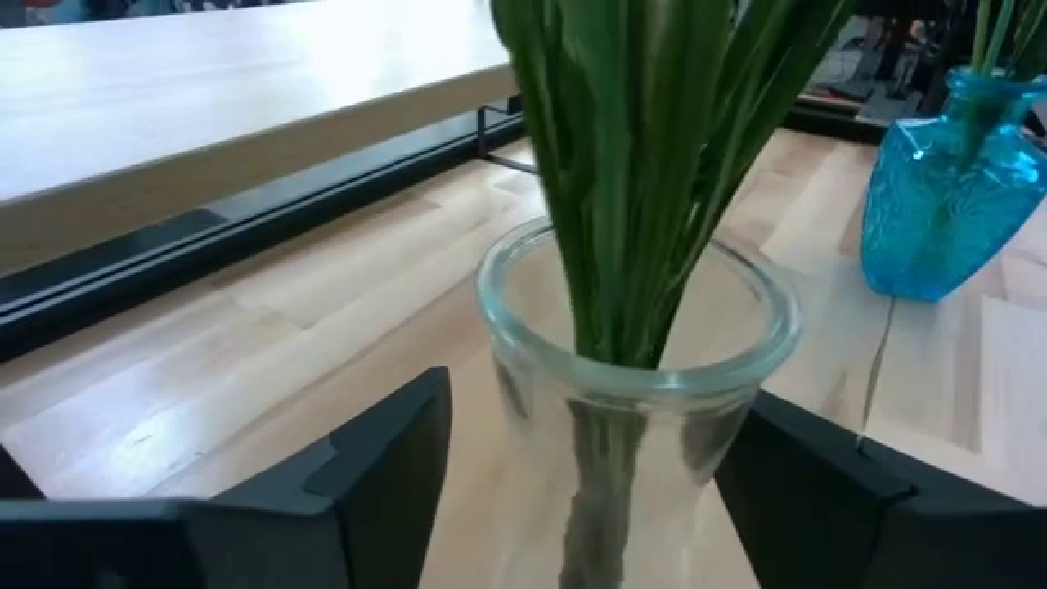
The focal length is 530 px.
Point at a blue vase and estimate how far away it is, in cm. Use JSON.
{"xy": [957, 185], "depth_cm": 30.7}
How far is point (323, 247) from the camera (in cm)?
40.1
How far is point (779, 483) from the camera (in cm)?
7.7
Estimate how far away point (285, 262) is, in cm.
38.1
